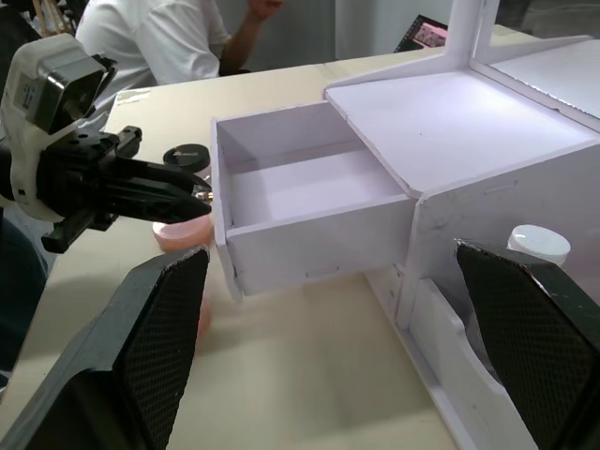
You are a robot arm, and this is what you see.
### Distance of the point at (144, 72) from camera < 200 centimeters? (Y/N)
Y.

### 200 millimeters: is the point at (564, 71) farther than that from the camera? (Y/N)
Y.

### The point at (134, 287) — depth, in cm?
About 7.0 centimeters from the camera.

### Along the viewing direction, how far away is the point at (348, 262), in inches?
Close to 8.1 inches.

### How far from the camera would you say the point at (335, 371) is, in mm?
234 millimeters or so.

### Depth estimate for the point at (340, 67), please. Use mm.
691 millimeters.

